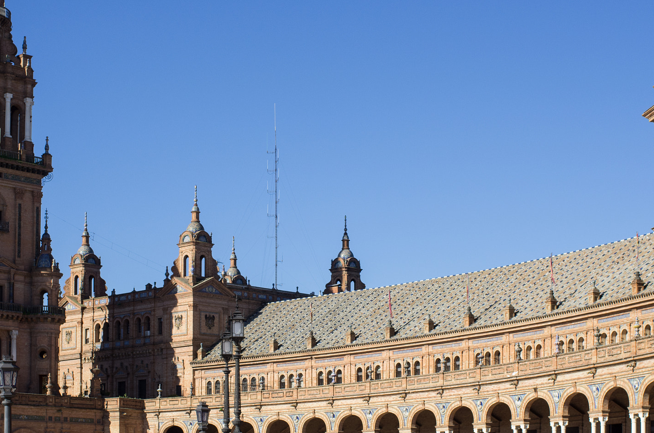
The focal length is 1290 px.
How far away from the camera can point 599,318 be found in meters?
76.7

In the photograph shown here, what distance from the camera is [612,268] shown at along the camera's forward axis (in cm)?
8034

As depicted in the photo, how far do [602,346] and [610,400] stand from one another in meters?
4.04

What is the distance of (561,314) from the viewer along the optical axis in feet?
260

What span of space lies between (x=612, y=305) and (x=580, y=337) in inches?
153

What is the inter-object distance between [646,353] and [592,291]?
11699mm

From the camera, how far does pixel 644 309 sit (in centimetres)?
7274

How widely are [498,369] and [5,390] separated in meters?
46.9

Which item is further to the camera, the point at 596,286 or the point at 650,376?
the point at 596,286

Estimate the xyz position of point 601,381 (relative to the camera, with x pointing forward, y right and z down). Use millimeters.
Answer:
(70400, 14933, 8961)

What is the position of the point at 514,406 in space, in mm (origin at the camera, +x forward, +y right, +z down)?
(77324, 11199, 11342)

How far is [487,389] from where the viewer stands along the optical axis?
262ft

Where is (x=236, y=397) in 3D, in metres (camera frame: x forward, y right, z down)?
(49.01, -3.43, 6.91)

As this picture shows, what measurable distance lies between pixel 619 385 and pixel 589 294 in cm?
1035

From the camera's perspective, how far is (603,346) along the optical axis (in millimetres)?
70003

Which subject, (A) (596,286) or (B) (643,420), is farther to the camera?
(A) (596,286)

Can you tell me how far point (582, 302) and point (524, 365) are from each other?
226 inches

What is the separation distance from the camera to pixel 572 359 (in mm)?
72830

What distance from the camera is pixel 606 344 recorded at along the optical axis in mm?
71012

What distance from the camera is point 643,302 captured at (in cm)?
7256
